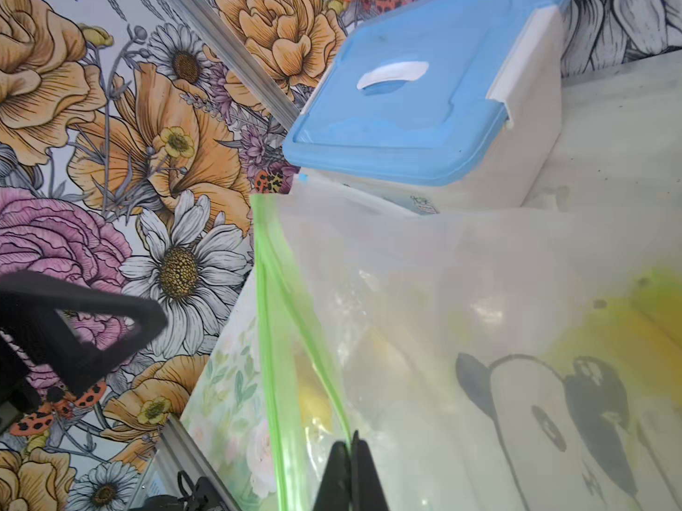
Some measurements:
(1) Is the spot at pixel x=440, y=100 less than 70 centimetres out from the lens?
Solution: yep
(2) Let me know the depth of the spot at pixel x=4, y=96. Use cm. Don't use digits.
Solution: fifty centimetres
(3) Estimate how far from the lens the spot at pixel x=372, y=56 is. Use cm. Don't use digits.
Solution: forty-four centimetres
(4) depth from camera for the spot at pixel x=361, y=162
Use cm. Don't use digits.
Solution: thirty-five centimetres
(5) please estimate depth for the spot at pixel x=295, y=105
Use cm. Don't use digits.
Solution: seventy-eight centimetres
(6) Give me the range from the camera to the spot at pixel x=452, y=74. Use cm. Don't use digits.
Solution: thirty-two centimetres
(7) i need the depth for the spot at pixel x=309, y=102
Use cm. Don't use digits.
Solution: fifty centimetres
